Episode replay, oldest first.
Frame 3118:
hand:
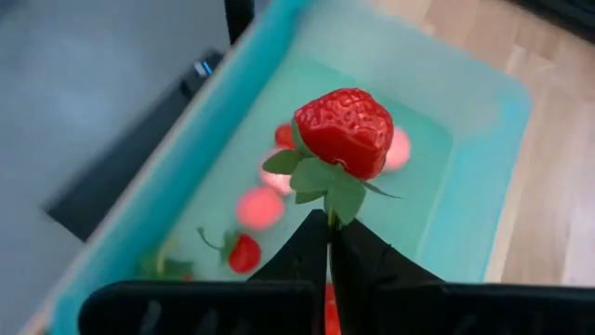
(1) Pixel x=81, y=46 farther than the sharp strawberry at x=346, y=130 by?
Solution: From the viewpoint, pixel x=81, y=46 is farther than the sharp strawberry at x=346, y=130 by approximately 1066 mm.
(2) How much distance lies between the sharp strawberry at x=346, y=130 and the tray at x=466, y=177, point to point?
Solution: Taking depth into account, the sharp strawberry at x=346, y=130 and the tray at x=466, y=177 are 202 mm apart.
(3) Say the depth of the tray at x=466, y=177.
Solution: In this image, the depth of the tray at x=466, y=177 is roughly 252 mm.
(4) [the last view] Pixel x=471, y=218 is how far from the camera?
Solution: The camera is separated from pixel x=471, y=218 by 242 mm.
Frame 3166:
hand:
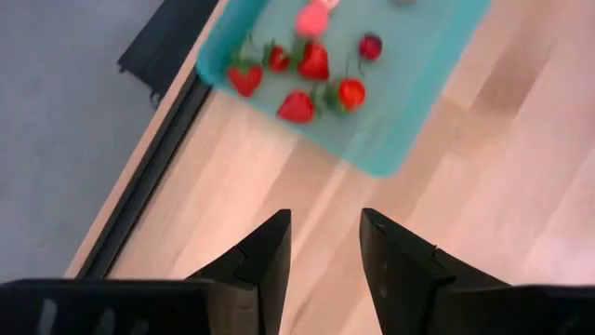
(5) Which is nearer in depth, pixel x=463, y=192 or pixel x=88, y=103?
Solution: In the comparison between pixel x=463, y=192 and pixel x=88, y=103, the closer to the camera is pixel x=463, y=192.
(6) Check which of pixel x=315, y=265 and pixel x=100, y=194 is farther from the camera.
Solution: Of pixel x=315, y=265 and pixel x=100, y=194, the one farther from the camera is pixel x=100, y=194.
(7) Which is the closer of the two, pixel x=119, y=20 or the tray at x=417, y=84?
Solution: Looking at pixel x=119, y=20 and the tray at x=417, y=84, the camera sits closer to the tray at x=417, y=84.
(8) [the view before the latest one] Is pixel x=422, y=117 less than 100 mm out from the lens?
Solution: nope
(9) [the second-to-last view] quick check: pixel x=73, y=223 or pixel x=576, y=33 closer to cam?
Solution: Depth-wise, of pixel x=73, y=223 and pixel x=576, y=33, the nearer is pixel x=576, y=33.
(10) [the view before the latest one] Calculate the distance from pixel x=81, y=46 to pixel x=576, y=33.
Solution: The segment joining pixel x=81, y=46 and pixel x=576, y=33 has a length of 1462 mm.
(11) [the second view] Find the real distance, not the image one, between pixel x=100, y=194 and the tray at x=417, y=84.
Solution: Straight-line distance, pixel x=100, y=194 to the tray at x=417, y=84: 1064 mm.
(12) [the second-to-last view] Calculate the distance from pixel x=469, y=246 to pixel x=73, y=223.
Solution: A string stretched from pixel x=469, y=246 to pixel x=73, y=223 would measure 582 mm.
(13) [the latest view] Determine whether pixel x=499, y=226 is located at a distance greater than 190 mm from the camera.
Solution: yep
